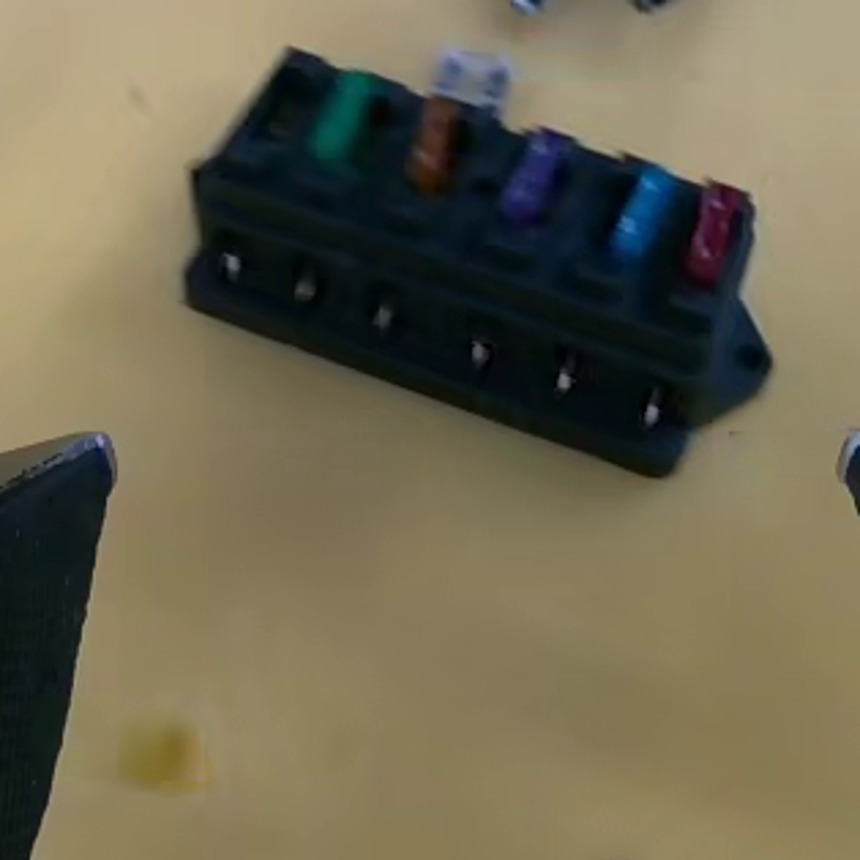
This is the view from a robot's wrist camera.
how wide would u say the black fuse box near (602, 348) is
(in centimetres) ~4.7 centimetres.
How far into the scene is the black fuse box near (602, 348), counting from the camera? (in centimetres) ~17.1 centimetres.
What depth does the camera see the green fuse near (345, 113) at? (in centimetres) ~18.0 centimetres.
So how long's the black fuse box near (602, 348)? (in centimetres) ~10.3 centimetres.
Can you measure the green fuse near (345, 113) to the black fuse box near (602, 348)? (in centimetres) ~5.8 centimetres.
